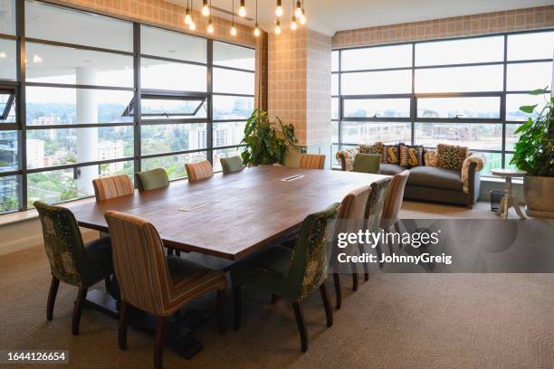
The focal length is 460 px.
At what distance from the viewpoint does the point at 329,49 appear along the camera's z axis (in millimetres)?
8258

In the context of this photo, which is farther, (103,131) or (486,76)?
(486,76)

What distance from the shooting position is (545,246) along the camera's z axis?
189 inches

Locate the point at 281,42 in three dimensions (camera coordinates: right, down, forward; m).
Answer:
(0.07, -2.40, 7.77)

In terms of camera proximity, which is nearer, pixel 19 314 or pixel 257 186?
pixel 19 314

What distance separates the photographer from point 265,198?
3.72 meters

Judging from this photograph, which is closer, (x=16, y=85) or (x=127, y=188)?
(x=127, y=188)

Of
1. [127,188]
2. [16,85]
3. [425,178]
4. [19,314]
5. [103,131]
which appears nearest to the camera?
[19,314]

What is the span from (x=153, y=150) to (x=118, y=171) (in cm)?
63

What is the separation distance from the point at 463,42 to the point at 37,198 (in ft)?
21.5

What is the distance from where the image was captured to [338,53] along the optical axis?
28.1 feet

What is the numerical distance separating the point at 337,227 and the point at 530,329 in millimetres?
1393

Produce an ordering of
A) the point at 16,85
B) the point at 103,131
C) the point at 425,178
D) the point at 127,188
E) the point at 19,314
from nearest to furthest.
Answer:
the point at 19,314, the point at 127,188, the point at 16,85, the point at 103,131, the point at 425,178

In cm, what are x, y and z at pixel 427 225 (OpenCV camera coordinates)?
(190, 52, 577)

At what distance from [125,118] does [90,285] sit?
339 cm

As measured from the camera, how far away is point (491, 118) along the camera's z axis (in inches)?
286

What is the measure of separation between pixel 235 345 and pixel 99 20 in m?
4.33

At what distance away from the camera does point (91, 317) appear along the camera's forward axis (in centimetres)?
311

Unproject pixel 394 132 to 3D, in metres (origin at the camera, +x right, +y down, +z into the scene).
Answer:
(2.11, -0.93, 8.23)

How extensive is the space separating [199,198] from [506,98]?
18.4 feet

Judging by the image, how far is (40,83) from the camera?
4.84 metres

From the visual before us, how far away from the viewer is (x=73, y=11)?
510 centimetres

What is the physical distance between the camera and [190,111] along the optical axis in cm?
684
